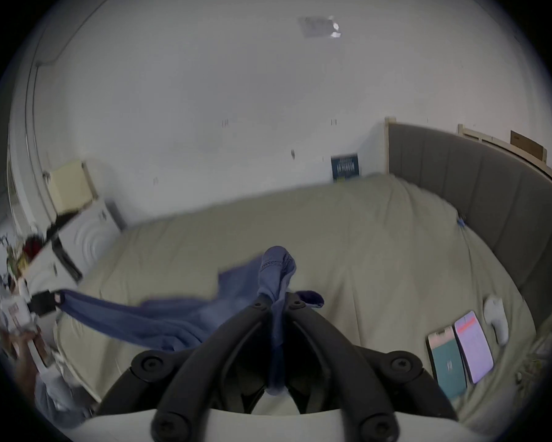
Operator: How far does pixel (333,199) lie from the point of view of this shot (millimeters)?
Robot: 751
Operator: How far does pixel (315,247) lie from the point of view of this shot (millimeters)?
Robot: 521
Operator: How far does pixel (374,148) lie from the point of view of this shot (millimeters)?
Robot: 927
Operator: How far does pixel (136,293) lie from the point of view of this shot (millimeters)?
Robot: 477
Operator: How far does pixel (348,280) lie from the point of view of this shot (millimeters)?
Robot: 390
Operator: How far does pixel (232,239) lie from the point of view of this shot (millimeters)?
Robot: 668
